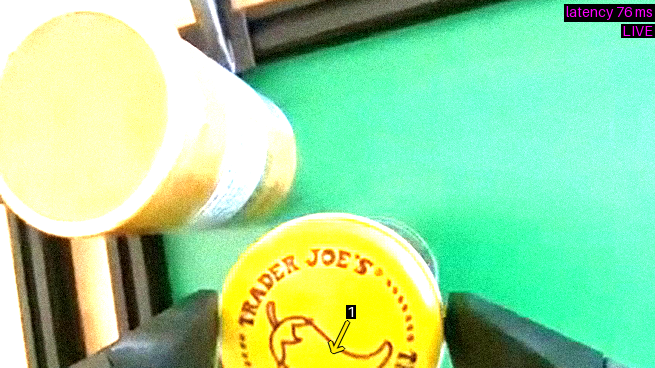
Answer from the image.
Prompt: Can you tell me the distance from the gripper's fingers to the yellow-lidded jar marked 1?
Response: The gap is 0.5 inches.

